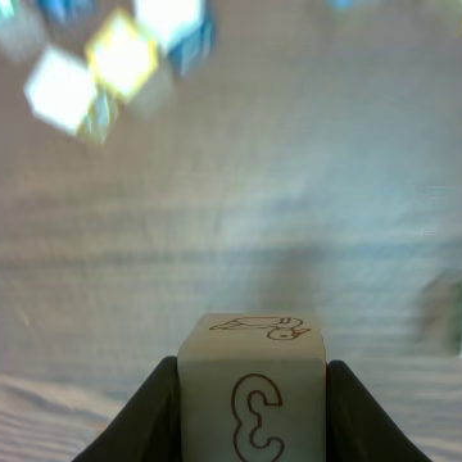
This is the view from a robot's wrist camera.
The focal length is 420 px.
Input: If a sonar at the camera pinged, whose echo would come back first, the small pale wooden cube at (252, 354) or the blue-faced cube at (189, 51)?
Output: the small pale wooden cube
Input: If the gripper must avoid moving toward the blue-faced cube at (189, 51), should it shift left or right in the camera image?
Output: right
